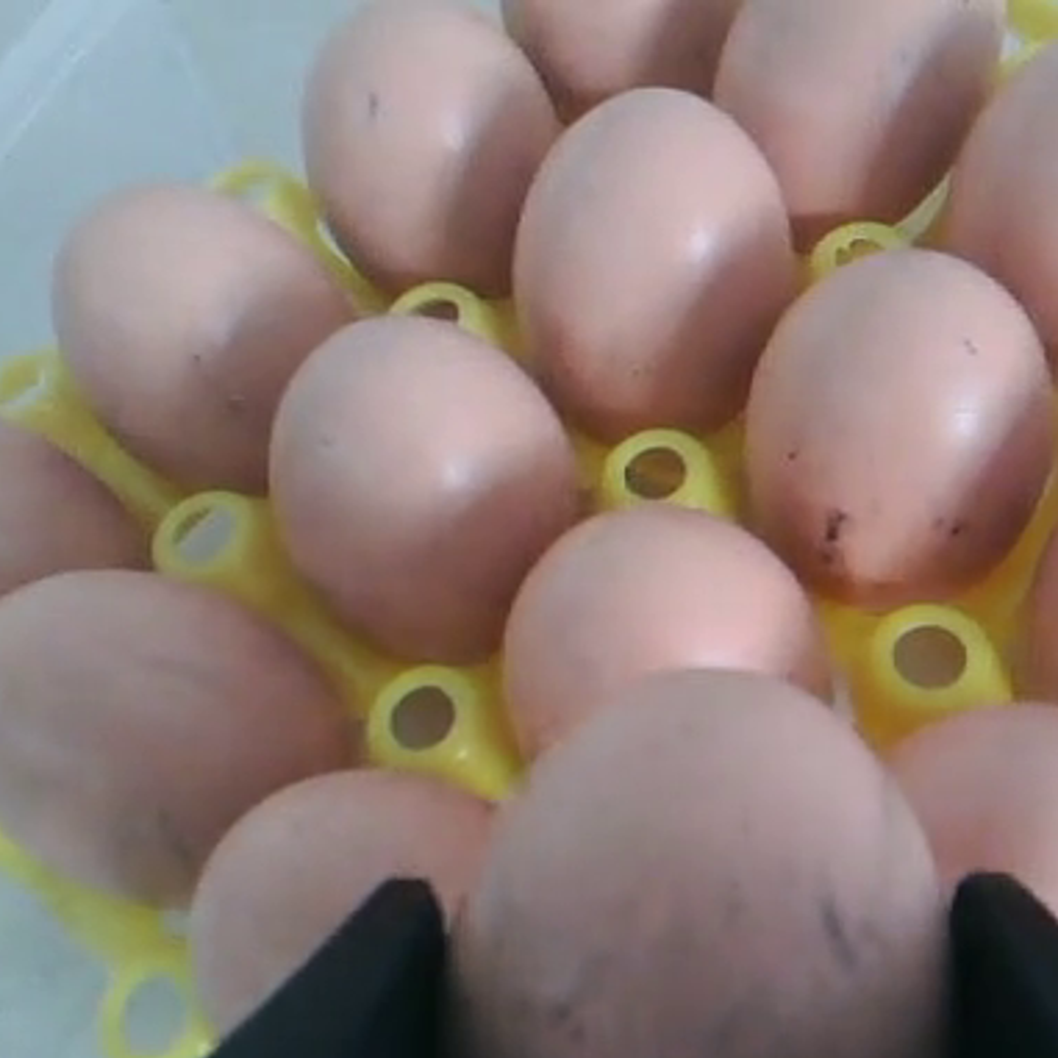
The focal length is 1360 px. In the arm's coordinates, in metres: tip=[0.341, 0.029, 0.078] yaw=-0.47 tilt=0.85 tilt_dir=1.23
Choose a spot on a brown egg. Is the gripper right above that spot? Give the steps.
Brown egg: at (698, 956)
Where the gripper would land: (698, 973)
Gap right in the picture ≈ 0.004 m
Gap up in the picture ≈ -0.005 m
Picture right, in the arm's axes = (cos(yaw), sin(yaw)) = (cos(-0.47), sin(-0.47)) = (0.892, -0.453)
Picture up, in the arm's axes = (-sin(yaw), cos(yaw)) = (0.453, 0.892)
Move = gap right × picture right + gap up × picture up = 0.004 × (0.892, -0.453) + (-0.005) × (0.453, 0.892) = (0.001, -0.006) m
Goal = tip + move = (0.341, 0.029) + (0.001, -0.006) = (0.342, 0.023) m
Distance to move = √(0.001² + (-0.006)²) = 0.006 m
Lined up (within 0.02 m)? 0.006 < 0.02, so yes
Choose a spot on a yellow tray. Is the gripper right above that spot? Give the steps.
Yellow tray: at (914, 665)
Where the gripper would land: (698, 973)
Gap right in the picture ≈ 0.023 m
Gap up in the picture ≈ 0.052 m
Picture right, in the arm's axes = (cos(yaw), sin(yaw)) = (cos(-0.47), sin(-0.47)) = (0.892, -0.453)
Picture up, in the arm's axes = (-sin(yaw), cos(yaw)) = (0.453, 0.892)
Move = gap right × picture right + gap up × picture up = 0.023 × (0.892, -0.453) + 0.052 × (0.453, 0.892) = (0.044, 0.036) m
Goal = tip + move = (0.341, 0.029) + (0.044, 0.036) = (0.385, 0.065) m
Distance to move = √(0.044² + 0.036²) = 0.057 m
Lined up (within 0.02 m)? 0.057 ≥ 0.02, so no
